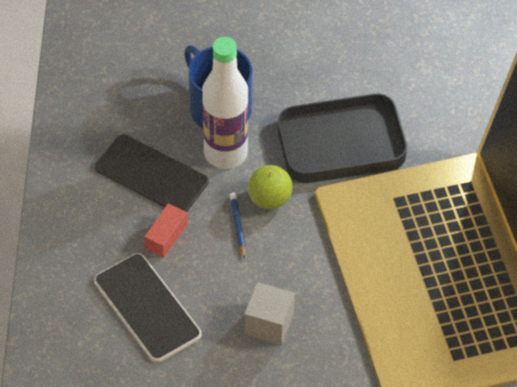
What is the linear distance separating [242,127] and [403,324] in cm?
34.6

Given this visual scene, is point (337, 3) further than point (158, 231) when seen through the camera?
Yes

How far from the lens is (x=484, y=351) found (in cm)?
266.0

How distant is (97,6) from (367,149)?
18.20 inches

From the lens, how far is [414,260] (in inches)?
107.90

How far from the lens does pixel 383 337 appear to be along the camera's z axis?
2672 millimetres

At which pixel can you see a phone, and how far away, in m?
(147,307), 2.700 m

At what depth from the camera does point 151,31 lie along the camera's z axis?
9.764 ft

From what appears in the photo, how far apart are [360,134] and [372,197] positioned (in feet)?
0.377

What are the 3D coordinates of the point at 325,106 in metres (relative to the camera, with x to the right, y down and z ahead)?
(0.093, -0.122, 2.882)

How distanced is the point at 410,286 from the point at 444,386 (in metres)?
0.155

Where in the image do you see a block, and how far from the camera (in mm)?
[166, 230], 2743 mm

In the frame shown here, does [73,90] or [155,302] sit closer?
[155,302]

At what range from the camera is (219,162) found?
2.828 meters

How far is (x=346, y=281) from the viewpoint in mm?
2721

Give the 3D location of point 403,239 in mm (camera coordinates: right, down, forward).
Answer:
(193, 62, 2759)

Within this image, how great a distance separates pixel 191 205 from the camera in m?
2.799

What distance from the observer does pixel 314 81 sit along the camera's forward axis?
9.598 ft
